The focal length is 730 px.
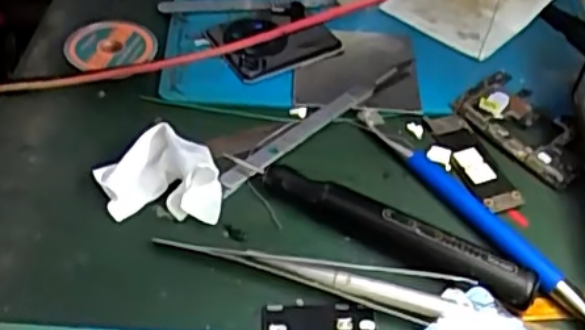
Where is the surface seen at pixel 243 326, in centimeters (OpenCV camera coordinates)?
(-1.9, 6.3, 28.8)

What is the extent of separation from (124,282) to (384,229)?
10.9 centimetres

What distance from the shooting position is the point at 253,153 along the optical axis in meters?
0.352

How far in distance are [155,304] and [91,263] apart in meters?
0.036

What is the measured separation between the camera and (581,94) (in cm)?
34.6

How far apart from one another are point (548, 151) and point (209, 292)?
0.179 metres

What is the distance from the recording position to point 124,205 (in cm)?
32.5

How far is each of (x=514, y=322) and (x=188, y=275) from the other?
130mm

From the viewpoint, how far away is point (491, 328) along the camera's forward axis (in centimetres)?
27.9

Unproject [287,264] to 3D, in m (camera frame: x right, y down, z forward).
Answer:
(-0.002, 0.041, 0.304)

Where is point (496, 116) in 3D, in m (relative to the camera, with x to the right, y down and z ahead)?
(0.104, -0.025, 0.372)

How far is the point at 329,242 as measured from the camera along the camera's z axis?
31.5cm

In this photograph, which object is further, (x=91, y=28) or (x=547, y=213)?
(x=91, y=28)

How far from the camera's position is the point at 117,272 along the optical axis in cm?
30.5

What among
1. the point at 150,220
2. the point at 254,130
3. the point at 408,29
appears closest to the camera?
the point at 150,220

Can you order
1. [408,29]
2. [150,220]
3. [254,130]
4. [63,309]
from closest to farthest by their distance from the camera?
1. [63,309]
2. [150,220]
3. [254,130]
4. [408,29]

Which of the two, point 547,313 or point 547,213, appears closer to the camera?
point 547,313

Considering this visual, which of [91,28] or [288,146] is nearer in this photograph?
[288,146]

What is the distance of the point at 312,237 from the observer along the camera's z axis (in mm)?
321

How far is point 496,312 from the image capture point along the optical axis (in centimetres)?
28.2

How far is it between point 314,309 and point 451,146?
0.117 m

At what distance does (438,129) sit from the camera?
37.2 centimetres

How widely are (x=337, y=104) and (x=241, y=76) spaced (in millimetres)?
54
